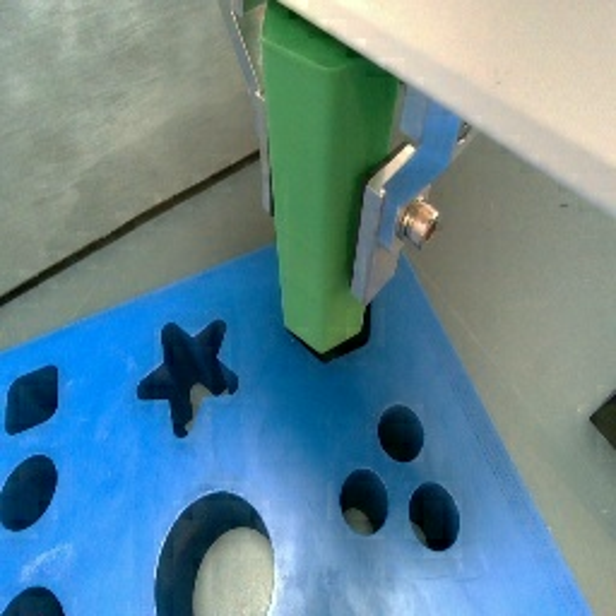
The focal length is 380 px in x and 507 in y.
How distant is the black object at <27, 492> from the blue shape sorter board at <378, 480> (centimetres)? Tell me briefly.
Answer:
Close to 15.0 centimeters.
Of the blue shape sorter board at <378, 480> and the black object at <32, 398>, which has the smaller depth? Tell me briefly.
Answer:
The blue shape sorter board is nearer the lens.
